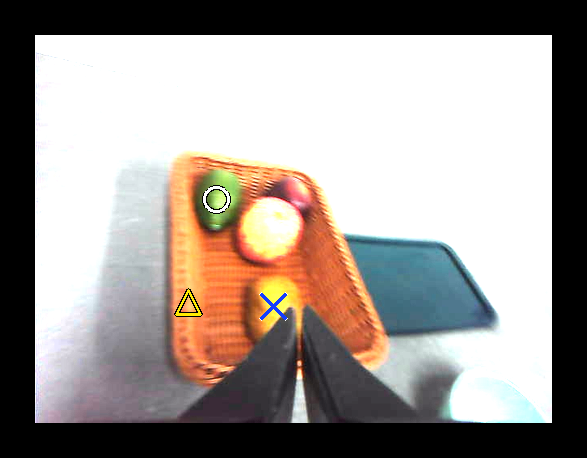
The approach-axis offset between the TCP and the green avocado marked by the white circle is 0.291 m.
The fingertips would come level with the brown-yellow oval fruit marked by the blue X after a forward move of 0.189 m.
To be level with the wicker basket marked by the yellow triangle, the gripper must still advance 0.161 m.
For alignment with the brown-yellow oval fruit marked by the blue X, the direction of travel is left.
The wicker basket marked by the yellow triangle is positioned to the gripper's left.
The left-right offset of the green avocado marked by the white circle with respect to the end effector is 0.093 m left.
